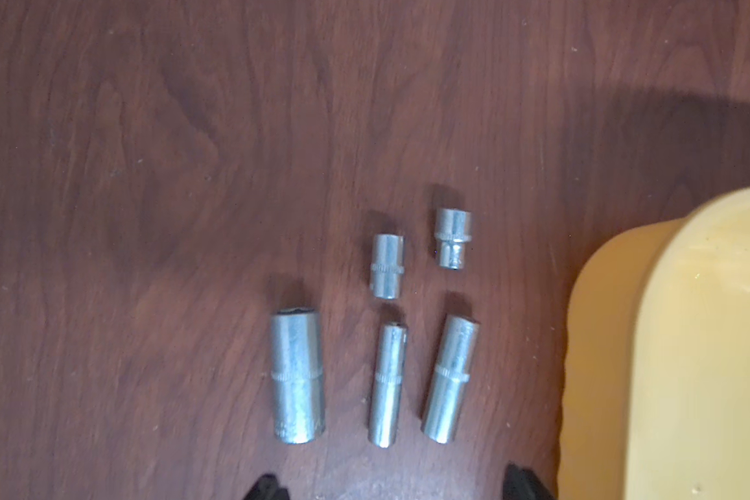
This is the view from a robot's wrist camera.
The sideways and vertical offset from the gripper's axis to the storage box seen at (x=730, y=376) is 6.3 inches to the right and 2.5 inches down.
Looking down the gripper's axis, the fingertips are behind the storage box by 3.8 inches.
